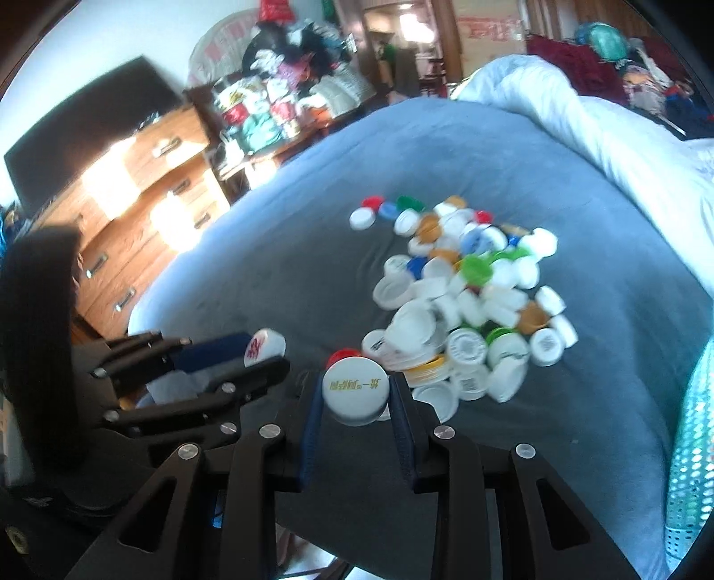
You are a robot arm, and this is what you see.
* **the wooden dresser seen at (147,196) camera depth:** 74.4 cm
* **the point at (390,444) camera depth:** 17.4 cm
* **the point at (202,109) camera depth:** 100.3 cm
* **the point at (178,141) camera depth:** 70.4 cm
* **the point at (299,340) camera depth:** 24.7 cm
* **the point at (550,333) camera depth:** 17.9 cm
